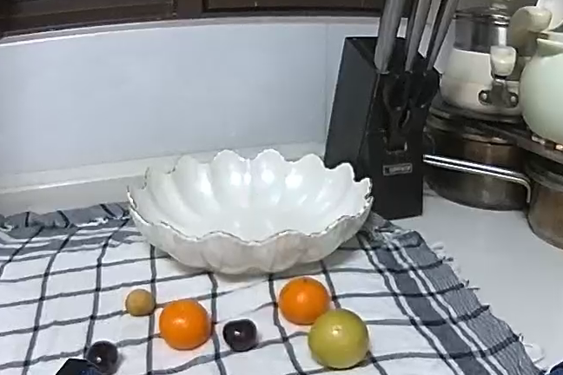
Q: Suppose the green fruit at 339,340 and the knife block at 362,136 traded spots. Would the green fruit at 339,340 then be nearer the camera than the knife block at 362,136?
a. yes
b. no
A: b
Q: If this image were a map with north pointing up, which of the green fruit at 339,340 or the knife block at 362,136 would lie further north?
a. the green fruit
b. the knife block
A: b
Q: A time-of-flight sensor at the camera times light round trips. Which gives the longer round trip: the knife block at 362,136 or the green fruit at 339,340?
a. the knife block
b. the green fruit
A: a
